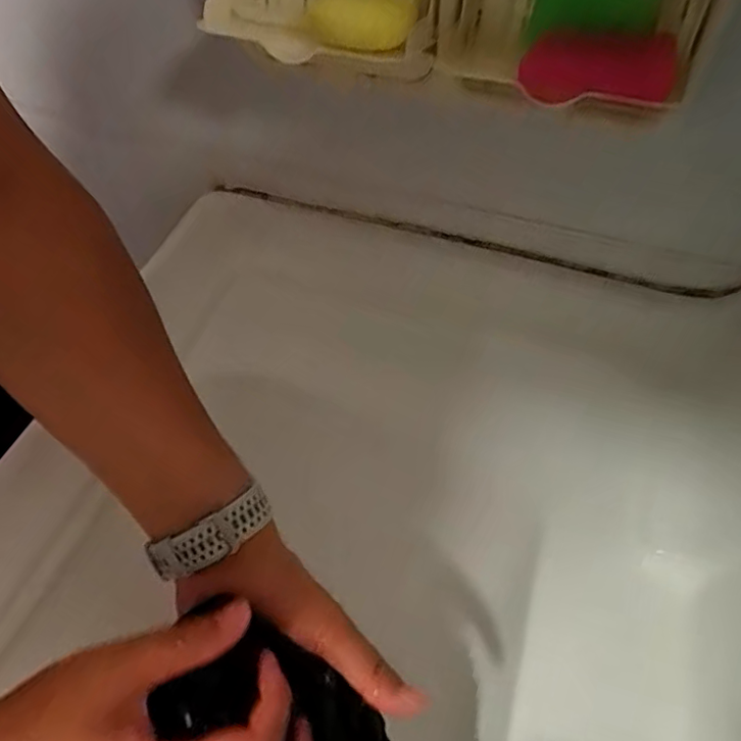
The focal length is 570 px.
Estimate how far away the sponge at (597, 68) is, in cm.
27.7
